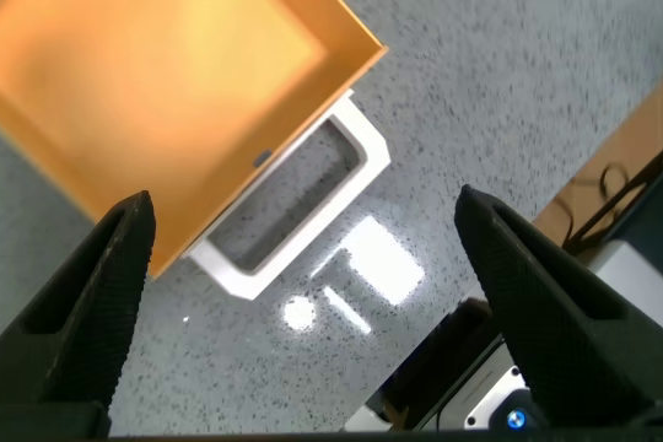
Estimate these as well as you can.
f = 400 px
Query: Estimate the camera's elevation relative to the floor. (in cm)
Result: 29cm
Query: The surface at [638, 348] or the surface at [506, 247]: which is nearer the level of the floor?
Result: The surface at [506, 247]
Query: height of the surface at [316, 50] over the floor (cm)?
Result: 0cm
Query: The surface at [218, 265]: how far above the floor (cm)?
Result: 3cm
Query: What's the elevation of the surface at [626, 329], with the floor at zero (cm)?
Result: 23cm
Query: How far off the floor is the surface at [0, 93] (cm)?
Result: 2cm
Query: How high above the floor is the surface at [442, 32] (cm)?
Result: 0cm
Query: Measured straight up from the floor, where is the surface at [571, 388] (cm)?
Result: 22cm
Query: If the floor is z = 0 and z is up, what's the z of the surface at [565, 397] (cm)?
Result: 22cm
